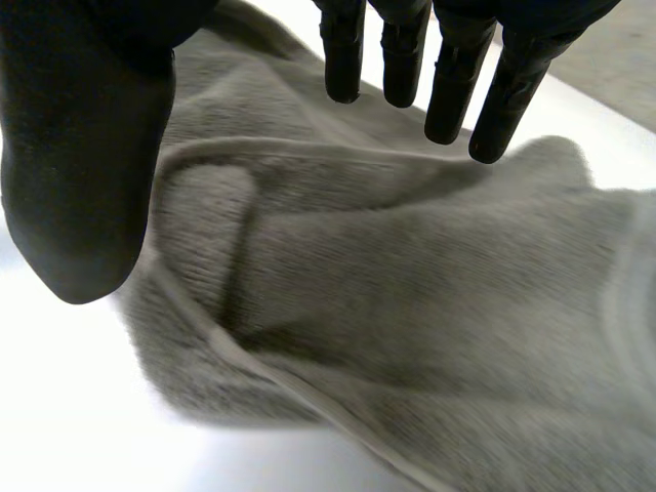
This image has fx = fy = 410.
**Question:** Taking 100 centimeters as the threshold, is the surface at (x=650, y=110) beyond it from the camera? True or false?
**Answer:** False

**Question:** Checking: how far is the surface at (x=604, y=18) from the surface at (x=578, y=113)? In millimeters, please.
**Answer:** 187

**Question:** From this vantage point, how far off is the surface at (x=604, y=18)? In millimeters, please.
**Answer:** 648

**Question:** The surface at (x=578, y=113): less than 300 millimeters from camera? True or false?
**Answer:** False

